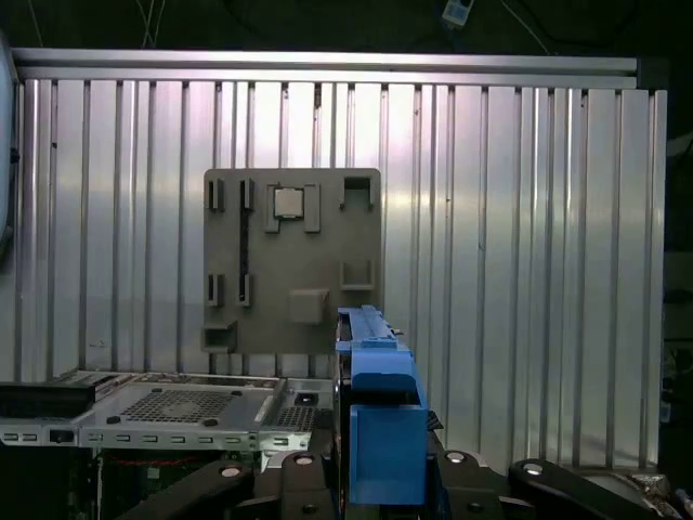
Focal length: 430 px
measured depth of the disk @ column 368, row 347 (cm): 13
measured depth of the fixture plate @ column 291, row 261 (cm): 51
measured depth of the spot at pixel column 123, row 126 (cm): 52
